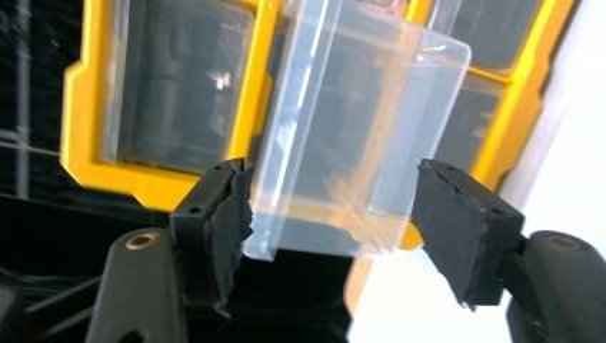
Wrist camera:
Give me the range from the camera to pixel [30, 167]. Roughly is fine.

174 centimeters

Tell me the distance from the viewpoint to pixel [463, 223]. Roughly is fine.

8 centimeters

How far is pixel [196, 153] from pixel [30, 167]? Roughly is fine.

212 centimeters

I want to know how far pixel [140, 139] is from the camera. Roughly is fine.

21 centimeters

